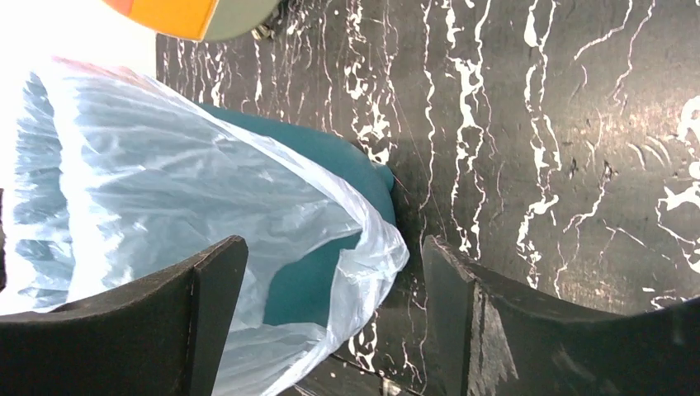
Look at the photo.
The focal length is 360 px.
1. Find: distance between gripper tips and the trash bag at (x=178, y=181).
Roughly 7.5 cm.
